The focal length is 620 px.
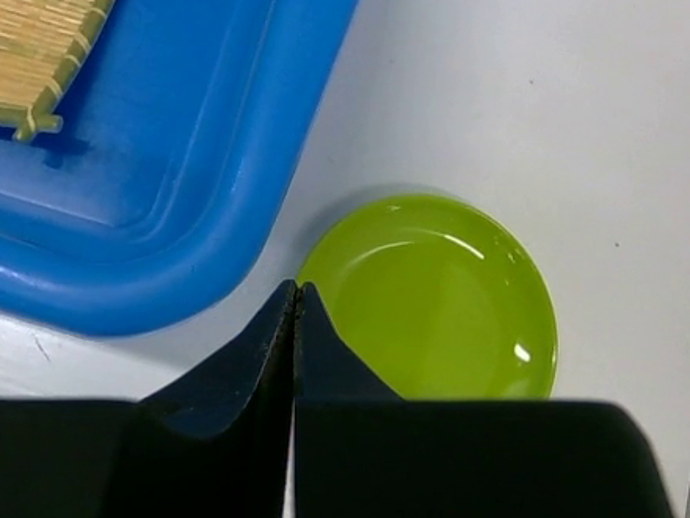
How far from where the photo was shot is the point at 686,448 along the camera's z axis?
0.370m

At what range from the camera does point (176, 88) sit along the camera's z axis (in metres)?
0.329

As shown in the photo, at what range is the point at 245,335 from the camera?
109mm

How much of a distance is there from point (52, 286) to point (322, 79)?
0.344 ft

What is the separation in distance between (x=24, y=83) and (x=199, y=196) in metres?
0.103

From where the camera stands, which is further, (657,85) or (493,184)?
(657,85)

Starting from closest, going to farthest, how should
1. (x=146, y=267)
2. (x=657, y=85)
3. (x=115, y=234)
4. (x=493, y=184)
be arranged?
(x=146, y=267)
(x=115, y=234)
(x=493, y=184)
(x=657, y=85)

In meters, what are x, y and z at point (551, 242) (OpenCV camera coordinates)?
(0.122, -0.010, 0.370)

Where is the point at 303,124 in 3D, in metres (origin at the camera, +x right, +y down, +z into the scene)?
(-0.013, -0.043, 0.195)

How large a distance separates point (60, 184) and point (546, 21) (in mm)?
312

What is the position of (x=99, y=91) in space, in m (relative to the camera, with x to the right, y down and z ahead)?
(-0.132, -0.089, 0.319)

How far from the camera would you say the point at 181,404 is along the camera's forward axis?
0.078 m

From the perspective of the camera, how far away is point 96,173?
314 mm

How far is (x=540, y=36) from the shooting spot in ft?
1.282

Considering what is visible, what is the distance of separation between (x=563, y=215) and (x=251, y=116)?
9.65 inches

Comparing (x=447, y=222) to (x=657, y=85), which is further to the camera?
(x=657, y=85)

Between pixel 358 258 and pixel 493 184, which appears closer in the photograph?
pixel 358 258

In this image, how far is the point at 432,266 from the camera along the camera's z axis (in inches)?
13.62

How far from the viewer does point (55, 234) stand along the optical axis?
0.305 metres

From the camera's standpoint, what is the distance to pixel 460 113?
14.53 inches

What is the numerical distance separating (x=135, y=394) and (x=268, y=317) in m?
0.213

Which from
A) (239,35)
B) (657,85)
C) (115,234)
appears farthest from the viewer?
(657,85)
